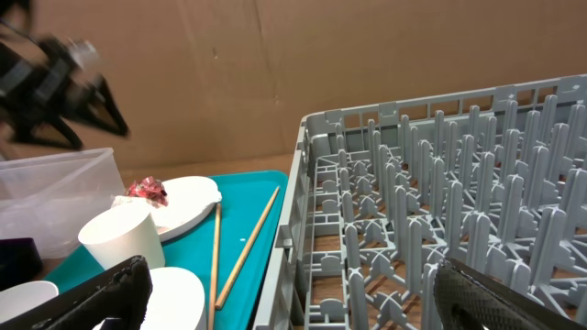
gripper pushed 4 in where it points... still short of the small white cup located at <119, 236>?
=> yes
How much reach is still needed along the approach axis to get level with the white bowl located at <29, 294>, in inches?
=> 6.5 in
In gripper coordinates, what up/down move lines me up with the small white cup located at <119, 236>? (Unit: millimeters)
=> down: 129 mm
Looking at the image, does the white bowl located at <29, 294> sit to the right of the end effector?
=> no
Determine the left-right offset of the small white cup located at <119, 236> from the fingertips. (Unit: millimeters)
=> left: 182 mm
